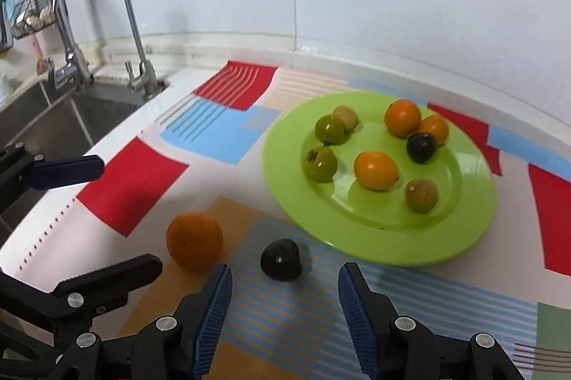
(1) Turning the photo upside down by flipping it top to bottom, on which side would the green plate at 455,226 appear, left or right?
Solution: Right
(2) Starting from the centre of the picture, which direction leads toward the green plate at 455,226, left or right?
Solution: Right
